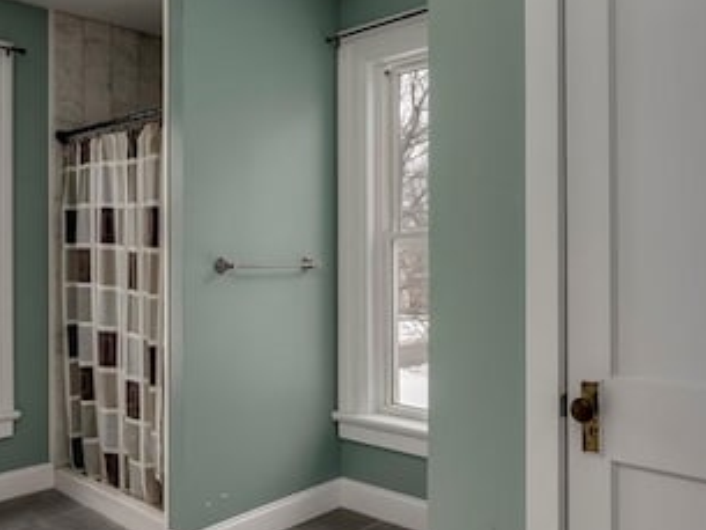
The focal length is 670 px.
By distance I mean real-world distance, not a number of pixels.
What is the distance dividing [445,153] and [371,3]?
1631 mm

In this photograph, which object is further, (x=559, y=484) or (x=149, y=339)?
(x=149, y=339)

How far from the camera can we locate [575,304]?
1480 millimetres

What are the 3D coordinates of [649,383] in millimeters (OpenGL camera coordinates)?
(623, -247, -1370)

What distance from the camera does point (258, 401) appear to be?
115 inches

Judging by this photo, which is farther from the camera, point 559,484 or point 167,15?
point 167,15

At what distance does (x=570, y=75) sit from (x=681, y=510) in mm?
956

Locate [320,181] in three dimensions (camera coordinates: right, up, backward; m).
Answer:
(-0.14, 0.39, -3.15)

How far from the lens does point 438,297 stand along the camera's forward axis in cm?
176

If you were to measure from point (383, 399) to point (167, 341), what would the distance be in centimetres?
102

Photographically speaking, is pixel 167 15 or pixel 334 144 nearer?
pixel 167 15

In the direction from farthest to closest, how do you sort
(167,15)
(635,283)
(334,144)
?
(334,144) > (167,15) > (635,283)

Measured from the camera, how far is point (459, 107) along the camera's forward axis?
1.70 m

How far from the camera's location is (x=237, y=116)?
2811 mm

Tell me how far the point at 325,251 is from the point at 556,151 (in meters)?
1.80

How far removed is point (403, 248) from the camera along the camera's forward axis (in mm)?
3062

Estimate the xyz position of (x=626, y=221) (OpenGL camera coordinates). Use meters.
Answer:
(0.59, 0.10, -1.40)

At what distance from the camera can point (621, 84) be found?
1.39 metres

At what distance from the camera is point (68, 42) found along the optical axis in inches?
143

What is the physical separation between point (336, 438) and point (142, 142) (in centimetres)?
162

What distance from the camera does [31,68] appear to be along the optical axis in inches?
138

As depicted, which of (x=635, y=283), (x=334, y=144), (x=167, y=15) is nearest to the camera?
(x=635, y=283)

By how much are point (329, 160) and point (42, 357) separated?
1815 mm
